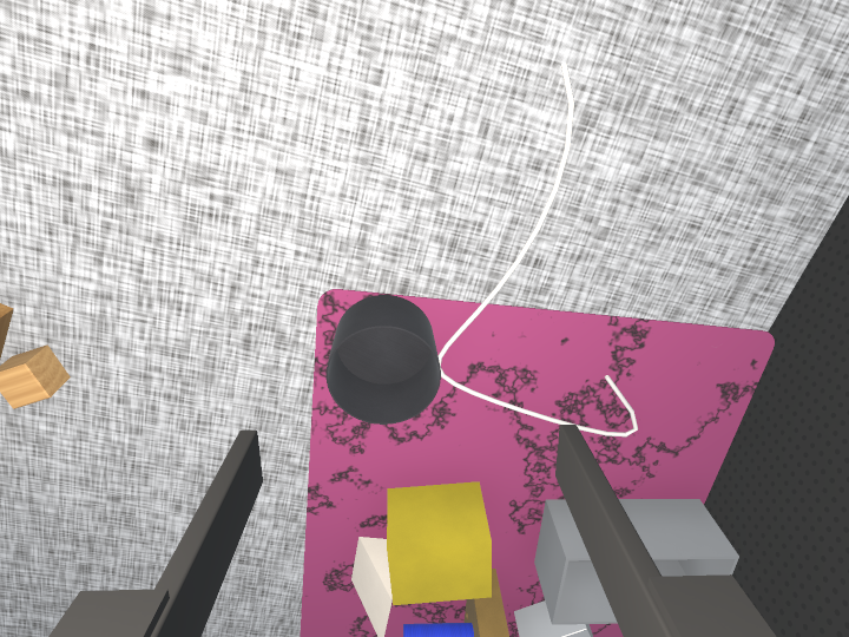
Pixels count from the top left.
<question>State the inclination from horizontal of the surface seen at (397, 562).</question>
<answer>0°.</answer>
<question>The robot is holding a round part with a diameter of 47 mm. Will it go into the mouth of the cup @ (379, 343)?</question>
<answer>Yes.</answer>
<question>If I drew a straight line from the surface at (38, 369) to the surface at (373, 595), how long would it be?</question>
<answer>318 mm.</answer>
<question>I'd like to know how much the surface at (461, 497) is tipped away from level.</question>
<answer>90°.</answer>
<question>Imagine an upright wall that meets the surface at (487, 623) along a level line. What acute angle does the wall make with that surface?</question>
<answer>0°.</answer>
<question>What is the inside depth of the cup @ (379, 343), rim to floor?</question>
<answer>49 mm.</answer>
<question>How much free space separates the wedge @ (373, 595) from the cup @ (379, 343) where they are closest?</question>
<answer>165 mm.</answer>
